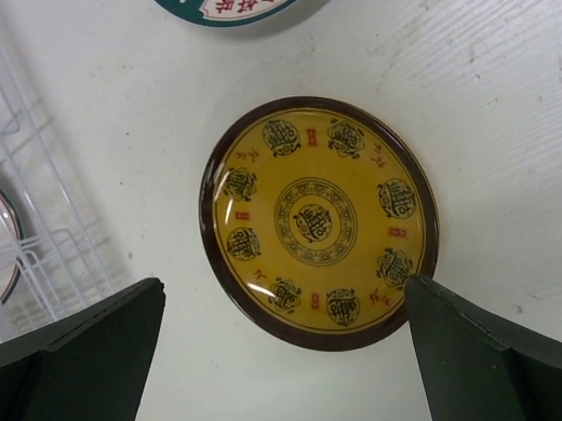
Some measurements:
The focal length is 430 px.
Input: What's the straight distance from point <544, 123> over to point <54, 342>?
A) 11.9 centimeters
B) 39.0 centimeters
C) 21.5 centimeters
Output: C)
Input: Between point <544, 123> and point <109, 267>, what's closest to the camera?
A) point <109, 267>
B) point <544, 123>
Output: B)
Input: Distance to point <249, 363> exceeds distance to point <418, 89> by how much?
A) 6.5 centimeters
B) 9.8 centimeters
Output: B)
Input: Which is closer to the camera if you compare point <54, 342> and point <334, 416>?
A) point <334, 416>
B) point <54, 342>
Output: B)
